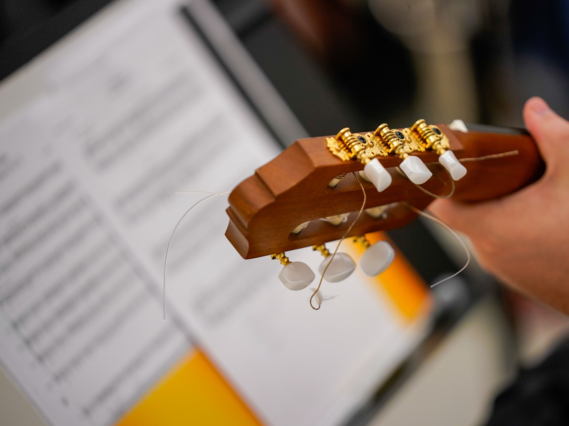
Q1. From where this photo was taken, how far away is the guitar headstock seen at (319,202) (centimetres)? Round it. Return JSON.
A1. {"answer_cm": 32}

Q2. For this image, determine the depth of pixel (279,194). Measure in centimetres. Round it. Return JSON.
A2. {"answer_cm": 29}

Q3. From the camera, how far is the tuning machine gear seen at (362,154) (centimetres)? Round it. Return JSON.
A3. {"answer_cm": 31}

Q4. What's the range from the camera to pixel (453,211) (centimetres)? Round it. Return JSON.
A4. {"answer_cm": 46}

